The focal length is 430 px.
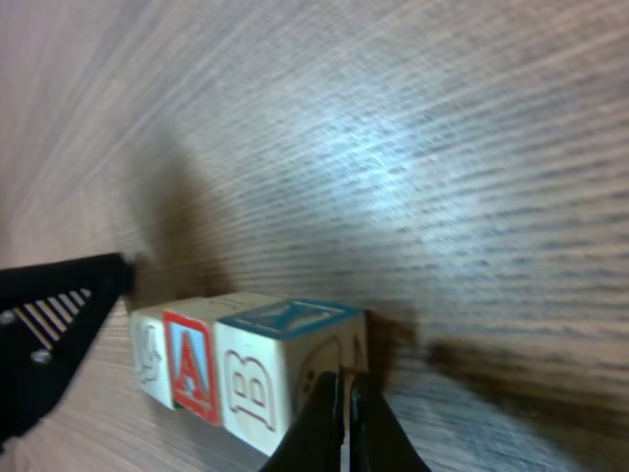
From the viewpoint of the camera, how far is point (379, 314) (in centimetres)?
11.0

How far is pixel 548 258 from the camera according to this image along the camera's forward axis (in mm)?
78

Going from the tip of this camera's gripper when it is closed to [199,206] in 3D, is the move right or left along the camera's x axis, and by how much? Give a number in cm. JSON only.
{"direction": "left", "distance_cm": 5.3}

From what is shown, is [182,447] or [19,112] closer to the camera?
[182,447]

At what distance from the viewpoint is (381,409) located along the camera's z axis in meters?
0.072

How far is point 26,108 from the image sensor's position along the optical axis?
0.379 meters

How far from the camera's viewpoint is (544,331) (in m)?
0.079

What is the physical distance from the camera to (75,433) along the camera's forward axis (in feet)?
1.250

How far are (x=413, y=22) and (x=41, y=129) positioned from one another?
354 millimetres

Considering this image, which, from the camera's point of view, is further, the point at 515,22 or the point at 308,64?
the point at 308,64

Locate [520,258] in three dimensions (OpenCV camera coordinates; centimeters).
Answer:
(4.1, 0.5, 8.1)

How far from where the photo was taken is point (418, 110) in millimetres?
95

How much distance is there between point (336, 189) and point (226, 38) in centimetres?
7.4

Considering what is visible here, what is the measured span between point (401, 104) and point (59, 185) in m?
0.311

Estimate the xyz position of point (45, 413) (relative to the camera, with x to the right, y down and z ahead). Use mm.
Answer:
(-105, 70, 174)

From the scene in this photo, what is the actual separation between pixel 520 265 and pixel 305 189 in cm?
6.5

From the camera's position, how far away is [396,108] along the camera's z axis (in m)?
0.100

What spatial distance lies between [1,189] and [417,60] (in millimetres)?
571

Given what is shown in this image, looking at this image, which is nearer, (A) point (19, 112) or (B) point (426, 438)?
(B) point (426, 438)

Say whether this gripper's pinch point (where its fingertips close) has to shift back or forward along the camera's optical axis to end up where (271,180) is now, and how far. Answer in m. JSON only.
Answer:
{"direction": "forward", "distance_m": 0.043}

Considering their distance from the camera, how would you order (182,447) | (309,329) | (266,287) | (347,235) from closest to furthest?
(309,329)
(347,235)
(266,287)
(182,447)

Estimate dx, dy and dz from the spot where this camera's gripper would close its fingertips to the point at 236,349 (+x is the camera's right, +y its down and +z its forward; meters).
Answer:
(-0.025, -0.008, 0.007)

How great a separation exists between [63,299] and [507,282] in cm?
19.9

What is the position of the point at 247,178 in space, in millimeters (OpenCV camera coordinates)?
(-23, -20, 148)

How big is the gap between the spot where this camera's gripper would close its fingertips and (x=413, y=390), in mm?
21

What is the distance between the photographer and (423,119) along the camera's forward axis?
9.4 cm

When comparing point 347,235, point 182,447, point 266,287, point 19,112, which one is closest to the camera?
point 347,235
